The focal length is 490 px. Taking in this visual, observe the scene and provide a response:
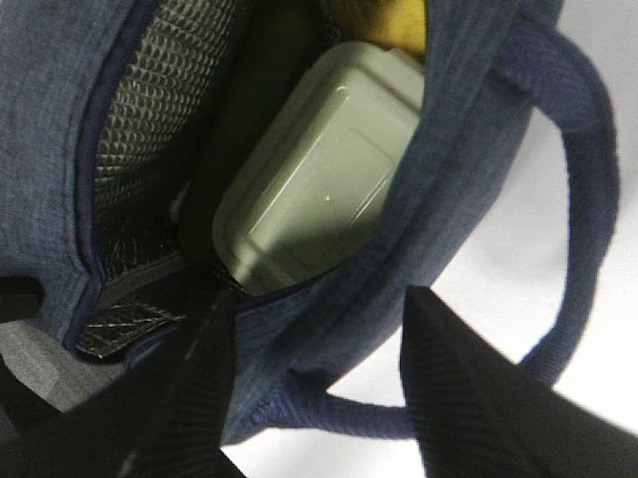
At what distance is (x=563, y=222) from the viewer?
0.855 feet

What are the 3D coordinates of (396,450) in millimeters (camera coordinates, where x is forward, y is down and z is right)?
(305, 143, 46)

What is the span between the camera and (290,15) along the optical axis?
0.250m

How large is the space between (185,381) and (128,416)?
1.3 centimetres

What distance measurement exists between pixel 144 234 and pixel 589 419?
0.234 m

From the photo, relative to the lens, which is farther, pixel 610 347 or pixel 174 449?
pixel 610 347

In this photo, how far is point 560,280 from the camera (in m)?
0.263

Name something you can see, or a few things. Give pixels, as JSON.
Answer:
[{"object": "cucumber", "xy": [255, 110]}, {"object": "handle", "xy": [587, 199]}, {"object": "lunch box", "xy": [324, 184]}, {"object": "yellow pear", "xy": [391, 24]}]

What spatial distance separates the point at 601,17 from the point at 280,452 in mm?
325

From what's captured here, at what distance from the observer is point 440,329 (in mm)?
96

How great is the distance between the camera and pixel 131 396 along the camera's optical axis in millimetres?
74

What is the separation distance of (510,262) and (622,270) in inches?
2.09

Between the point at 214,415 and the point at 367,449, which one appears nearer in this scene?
the point at 214,415

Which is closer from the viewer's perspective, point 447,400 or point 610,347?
point 447,400

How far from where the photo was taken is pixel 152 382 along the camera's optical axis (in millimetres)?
78

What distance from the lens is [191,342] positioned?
9.0cm

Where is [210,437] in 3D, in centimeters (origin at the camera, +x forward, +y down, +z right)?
(10.1, 4.5, -2.3)

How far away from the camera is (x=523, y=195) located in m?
0.266
